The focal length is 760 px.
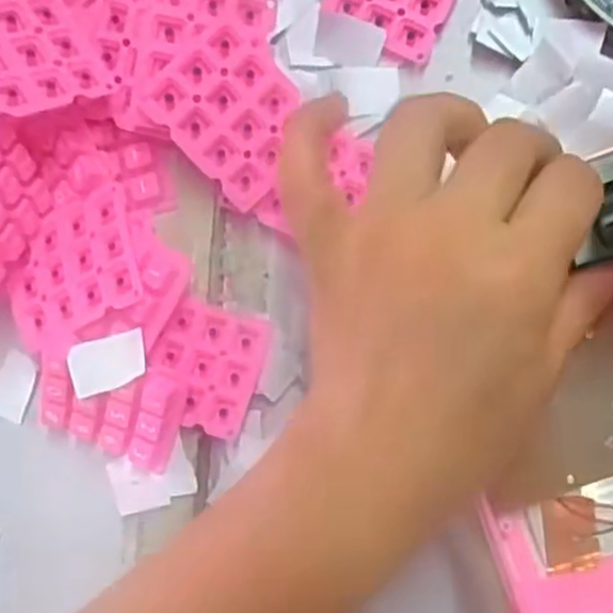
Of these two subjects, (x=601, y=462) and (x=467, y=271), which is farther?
(x=601, y=462)

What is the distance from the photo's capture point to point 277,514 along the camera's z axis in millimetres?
235

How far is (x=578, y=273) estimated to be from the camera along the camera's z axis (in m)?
0.25

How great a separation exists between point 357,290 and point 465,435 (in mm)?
53

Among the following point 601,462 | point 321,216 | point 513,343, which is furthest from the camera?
point 601,462

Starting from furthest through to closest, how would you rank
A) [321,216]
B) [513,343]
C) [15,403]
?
[15,403]
[321,216]
[513,343]

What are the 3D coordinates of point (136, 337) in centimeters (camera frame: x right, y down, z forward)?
(-6.5, 1.3, 30.5)

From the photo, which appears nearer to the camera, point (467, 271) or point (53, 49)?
point (467, 271)

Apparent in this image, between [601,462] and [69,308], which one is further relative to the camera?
[69,308]

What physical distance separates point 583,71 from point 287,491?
0.20 meters

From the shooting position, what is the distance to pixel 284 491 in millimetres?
236

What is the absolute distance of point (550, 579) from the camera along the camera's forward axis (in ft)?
0.87

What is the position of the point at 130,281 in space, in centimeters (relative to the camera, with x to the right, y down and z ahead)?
(-6.6, -0.8, 30.0)

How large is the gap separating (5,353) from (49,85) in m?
0.12

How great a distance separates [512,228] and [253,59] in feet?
0.50

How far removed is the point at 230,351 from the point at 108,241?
6.3 cm

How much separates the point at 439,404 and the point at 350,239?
0.06m

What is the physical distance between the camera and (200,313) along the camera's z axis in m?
0.32

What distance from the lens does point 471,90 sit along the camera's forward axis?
330mm

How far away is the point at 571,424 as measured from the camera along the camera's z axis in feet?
0.88

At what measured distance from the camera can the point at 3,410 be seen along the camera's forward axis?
347 mm

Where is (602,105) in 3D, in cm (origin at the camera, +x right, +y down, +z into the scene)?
(11.9, -8.0, 30.1)

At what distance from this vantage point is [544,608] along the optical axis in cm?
26.2
